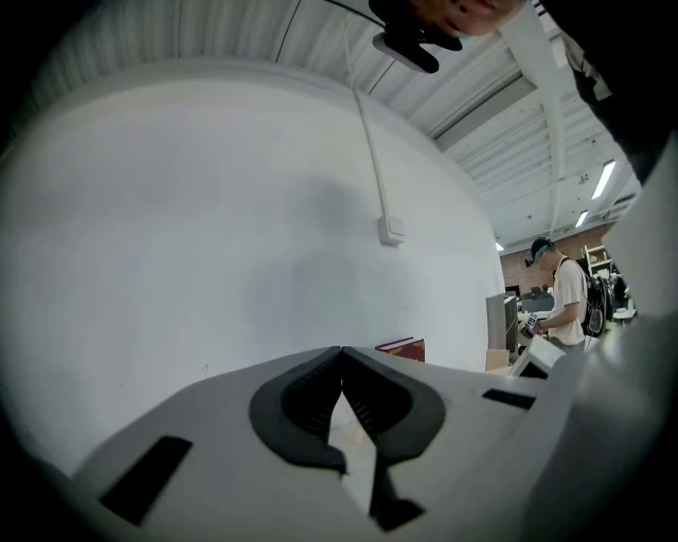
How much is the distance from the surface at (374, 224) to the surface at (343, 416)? 0.571 m
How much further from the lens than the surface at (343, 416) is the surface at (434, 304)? 0.255 m
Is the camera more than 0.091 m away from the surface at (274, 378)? nope
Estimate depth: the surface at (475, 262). 0.892 m
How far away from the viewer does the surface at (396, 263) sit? 0.520 m
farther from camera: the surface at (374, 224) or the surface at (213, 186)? the surface at (374, 224)
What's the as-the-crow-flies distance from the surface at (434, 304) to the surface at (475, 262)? 0.645 m
